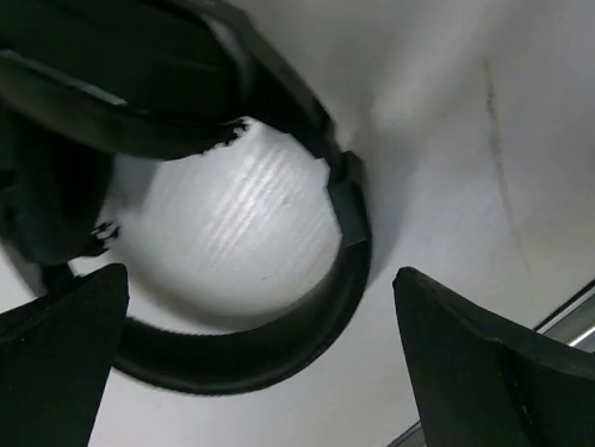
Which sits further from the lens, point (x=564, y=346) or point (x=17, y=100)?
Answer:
point (x=17, y=100)
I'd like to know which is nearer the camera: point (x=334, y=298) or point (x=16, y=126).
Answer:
point (x=16, y=126)
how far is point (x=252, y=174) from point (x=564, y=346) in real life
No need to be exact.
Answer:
6 in
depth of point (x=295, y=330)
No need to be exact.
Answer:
9 in
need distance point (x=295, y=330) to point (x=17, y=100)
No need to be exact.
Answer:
6 in
